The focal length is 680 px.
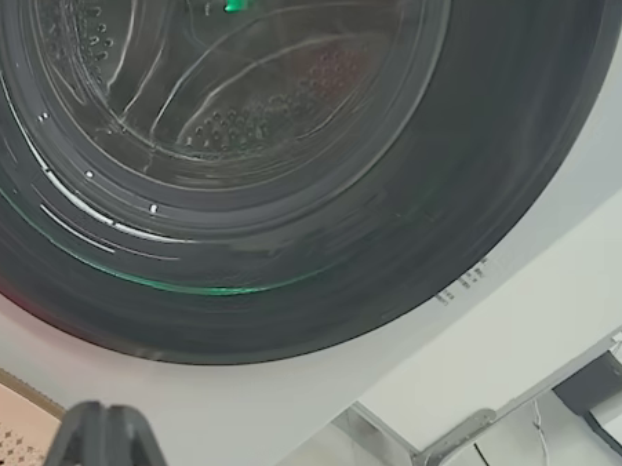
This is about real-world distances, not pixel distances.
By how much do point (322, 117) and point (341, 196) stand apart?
51 millimetres

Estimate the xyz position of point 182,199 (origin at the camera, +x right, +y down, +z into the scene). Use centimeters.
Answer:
(-8.4, -2.4, 45.7)

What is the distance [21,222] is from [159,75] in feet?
0.429

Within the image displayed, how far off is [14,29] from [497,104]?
28.7cm

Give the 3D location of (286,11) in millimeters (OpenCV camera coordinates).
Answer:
(-17, -132, 444)

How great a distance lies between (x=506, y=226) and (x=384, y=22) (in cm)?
13.7

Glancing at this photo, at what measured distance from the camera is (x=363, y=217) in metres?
0.452

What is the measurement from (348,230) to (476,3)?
13.8cm

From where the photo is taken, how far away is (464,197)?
1.432ft

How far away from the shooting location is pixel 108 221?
1.440ft

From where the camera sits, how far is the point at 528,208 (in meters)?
0.436

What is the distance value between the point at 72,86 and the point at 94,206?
7.9 centimetres

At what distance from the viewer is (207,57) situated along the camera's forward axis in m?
0.452

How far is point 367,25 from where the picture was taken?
1.442 feet

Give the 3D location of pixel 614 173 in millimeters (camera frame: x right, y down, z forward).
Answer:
(177, -32, 477)

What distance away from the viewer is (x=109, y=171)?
1.471 feet

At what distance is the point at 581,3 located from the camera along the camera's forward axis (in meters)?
0.409

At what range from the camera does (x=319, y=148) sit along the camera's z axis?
0.457 meters
